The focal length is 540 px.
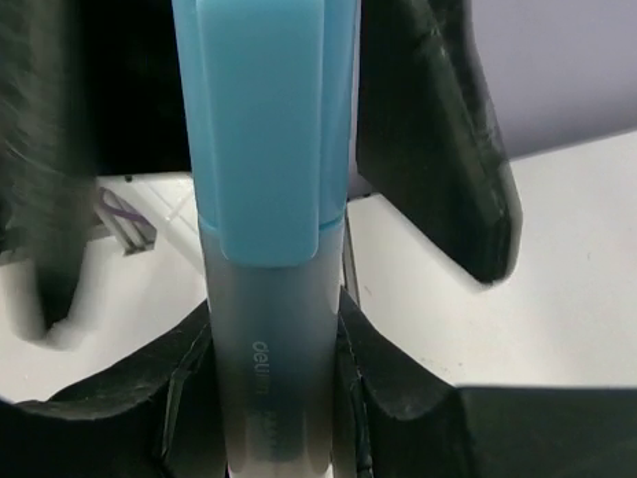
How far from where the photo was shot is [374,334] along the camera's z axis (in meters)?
0.106

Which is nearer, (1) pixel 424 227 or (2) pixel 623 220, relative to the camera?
(1) pixel 424 227

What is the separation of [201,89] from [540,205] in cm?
62.3

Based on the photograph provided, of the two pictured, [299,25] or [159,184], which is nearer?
[299,25]

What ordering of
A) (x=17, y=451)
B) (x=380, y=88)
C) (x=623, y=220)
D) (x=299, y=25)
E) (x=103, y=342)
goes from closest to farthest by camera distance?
1. (x=17, y=451)
2. (x=299, y=25)
3. (x=380, y=88)
4. (x=623, y=220)
5. (x=103, y=342)

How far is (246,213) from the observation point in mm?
80

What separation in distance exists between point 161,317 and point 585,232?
506 mm

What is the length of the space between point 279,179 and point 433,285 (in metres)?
0.539

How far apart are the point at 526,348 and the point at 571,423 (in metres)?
0.524

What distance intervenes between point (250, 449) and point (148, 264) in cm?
67.8

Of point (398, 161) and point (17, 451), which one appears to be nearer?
point (17, 451)

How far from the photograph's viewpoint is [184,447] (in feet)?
0.260

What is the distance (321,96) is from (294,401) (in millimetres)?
56

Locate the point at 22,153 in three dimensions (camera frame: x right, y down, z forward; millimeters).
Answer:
(-45, -13, 80)

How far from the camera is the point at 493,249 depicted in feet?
0.267

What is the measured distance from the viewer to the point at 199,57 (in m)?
0.070

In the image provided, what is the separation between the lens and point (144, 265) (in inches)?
29.62

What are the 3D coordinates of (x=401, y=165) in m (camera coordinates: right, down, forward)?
(0.016, -0.014, 0.106)

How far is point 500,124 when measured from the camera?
27.87 inches

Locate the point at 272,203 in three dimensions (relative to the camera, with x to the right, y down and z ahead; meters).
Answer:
(-0.007, -0.005, 0.079)

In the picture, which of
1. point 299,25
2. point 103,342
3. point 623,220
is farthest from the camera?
point 103,342

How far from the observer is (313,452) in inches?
4.29

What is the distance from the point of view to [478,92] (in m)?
0.090
